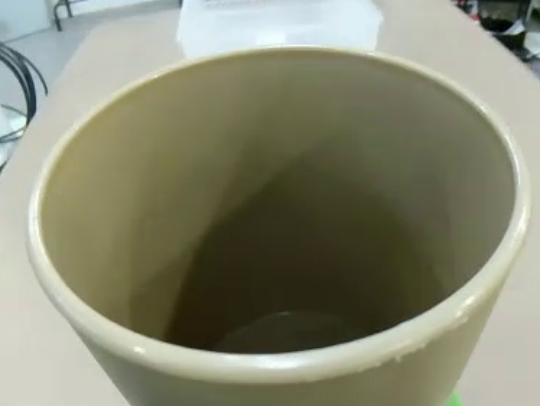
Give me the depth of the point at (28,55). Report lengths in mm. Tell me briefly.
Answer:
The camera is 3364 mm from the point at (28,55).
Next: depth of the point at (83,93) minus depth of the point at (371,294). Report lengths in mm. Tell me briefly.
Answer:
The point at (83,93) is 462 mm farther back.
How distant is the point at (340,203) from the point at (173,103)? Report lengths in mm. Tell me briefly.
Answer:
Around 50 mm.
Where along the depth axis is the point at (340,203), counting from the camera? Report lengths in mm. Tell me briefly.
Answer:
The camera is 136 mm from the point at (340,203).
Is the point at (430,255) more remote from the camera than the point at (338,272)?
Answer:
No.
